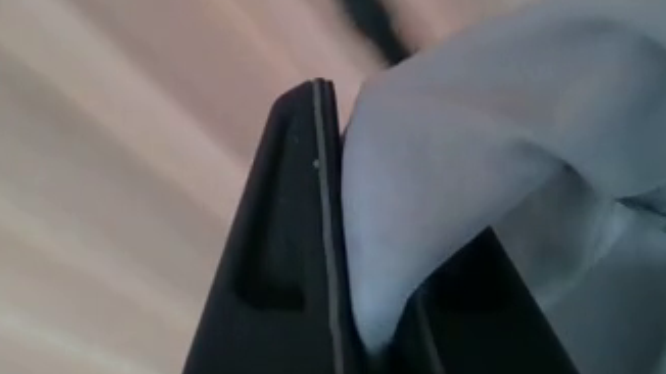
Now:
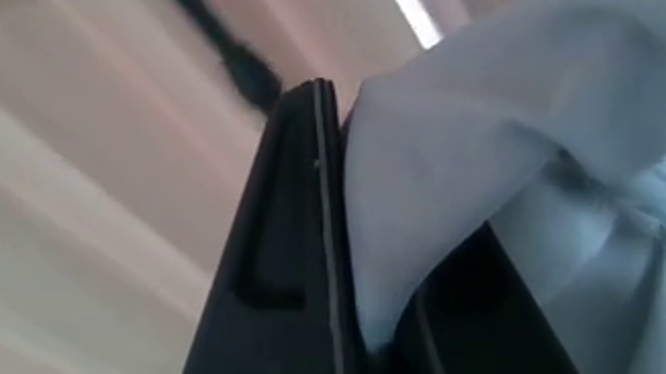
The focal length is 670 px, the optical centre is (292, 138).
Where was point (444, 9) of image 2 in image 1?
out of view
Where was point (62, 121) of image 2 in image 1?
[158, 51]
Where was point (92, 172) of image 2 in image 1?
[186, 104]
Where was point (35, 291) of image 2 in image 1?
[125, 220]
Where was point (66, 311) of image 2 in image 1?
[153, 242]
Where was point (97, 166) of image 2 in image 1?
[190, 98]
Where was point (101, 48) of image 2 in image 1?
out of view
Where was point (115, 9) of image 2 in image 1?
out of view
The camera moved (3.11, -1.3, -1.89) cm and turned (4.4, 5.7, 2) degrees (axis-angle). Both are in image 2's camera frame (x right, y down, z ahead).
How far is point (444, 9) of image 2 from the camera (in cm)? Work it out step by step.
Same point in image 1: out of view, so can't triangulate
Depth ≈ 69.6 cm
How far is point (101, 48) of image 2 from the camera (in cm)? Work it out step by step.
Same point in image 1: out of view, so can't triangulate
Depth ≈ 67.6 cm
